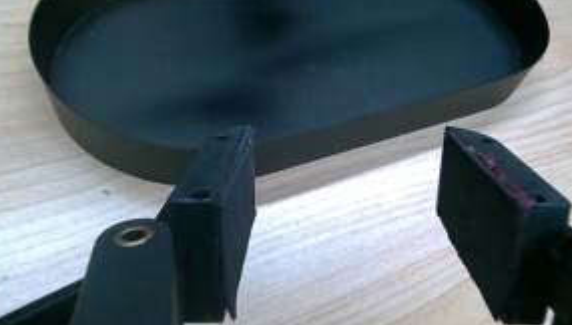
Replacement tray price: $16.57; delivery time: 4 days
Camera-to-point x=49, y=165 range (cm)? A rough figure will do. Answer in a sentence.
The camera is separated from point x=49, y=165 by 19 cm.

Taking 50 cm as the threshold, is the tray wall located at x=364, y=131 beyond it from the camera? True or false?
False

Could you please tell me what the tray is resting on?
A pale wood-grain surface

How much deeper does point x=568, y=131 sit in the image than point x=9, y=301 (cm)? A rough figure will do. Answer in a sentence.
The difference in camera distance, point x=568, y=131 minus point x=9, y=301, is 9 cm.

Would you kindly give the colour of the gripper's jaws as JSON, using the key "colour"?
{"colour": "black"}

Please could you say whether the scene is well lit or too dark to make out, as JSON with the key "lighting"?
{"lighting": "well lit"}

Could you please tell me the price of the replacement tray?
The replacement tray costs $16.57.

How far off is point x=77, y=175 from whoever took this picture (cm)? A rough figure will do. Answer in a sentence.
From the viewpoint of this photo, point x=77, y=175 is 19 cm away.

